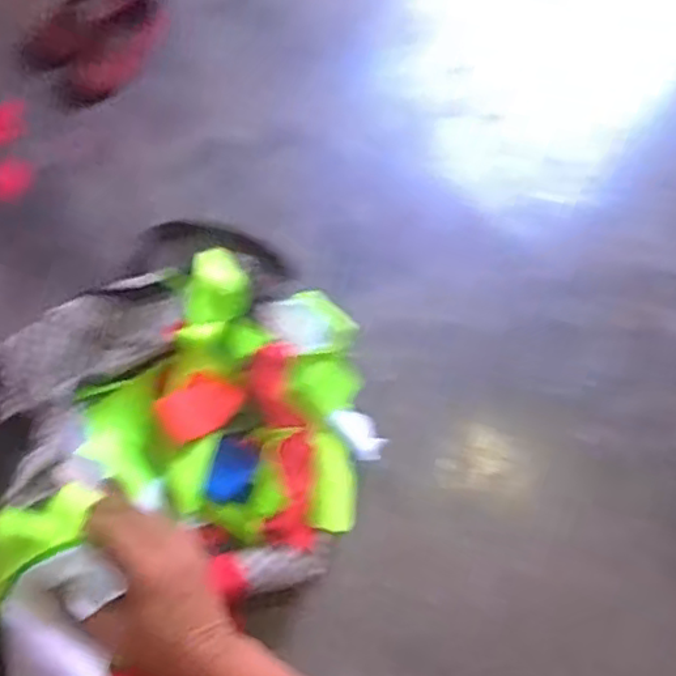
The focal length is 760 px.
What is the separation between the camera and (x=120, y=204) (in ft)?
3.69

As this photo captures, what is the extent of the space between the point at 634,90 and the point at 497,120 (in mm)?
427

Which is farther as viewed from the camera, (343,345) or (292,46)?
(292,46)

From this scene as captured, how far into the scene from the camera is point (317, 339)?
104.6 cm

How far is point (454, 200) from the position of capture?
49.18 inches

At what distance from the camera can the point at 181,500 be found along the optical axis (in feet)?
2.89

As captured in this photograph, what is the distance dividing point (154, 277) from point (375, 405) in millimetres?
339

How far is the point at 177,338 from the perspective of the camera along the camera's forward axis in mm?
957

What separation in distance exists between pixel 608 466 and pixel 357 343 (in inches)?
14.42

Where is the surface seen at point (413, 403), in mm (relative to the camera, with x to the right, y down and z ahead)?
(92, 90, 1034)

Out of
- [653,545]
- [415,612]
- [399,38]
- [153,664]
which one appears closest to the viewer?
[153,664]

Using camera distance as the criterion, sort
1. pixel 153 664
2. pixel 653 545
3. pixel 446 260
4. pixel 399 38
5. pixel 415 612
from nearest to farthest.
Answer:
pixel 153 664
pixel 415 612
pixel 653 545
pixel 446 260
pixel 399 38

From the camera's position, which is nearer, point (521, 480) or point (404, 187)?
point (521, 480)

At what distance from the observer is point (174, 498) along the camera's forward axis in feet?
2.88

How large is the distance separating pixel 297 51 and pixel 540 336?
58.2 cm

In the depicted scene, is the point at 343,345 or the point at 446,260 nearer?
the point at 343,345

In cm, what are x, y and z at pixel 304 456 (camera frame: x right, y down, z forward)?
(-4.6, 14.9, 93.6)

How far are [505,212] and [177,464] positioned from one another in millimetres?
687

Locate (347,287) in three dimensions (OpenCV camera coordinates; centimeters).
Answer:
(0.5, -6.9, 113.5)

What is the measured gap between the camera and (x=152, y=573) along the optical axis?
0.45 meters

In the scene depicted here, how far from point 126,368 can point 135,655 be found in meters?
0.56

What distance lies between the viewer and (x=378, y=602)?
0.91 meters

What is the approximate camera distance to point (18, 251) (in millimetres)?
1053
